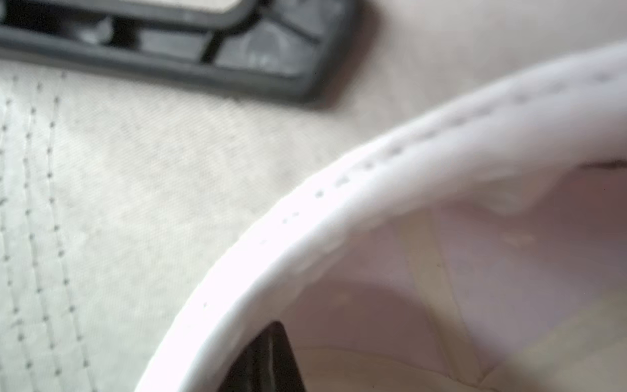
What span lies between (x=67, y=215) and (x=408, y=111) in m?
0.058

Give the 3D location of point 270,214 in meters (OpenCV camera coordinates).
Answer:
(-0.007, 0.002, 0.053)

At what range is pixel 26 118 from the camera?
0.051m

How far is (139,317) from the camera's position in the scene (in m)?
0.056

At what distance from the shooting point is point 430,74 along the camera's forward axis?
0.153 feet

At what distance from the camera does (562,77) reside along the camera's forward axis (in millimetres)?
45

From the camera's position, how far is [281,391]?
0.237 feet

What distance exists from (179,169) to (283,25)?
0.027 m

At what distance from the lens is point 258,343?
0.240 ft

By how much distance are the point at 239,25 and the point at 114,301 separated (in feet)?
0.154

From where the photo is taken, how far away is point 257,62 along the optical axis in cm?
4.5

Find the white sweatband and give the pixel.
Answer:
[356,187]

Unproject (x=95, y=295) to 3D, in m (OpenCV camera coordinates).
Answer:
(-0.038, 0.016, 0.056)

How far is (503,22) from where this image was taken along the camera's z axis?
4.5cm
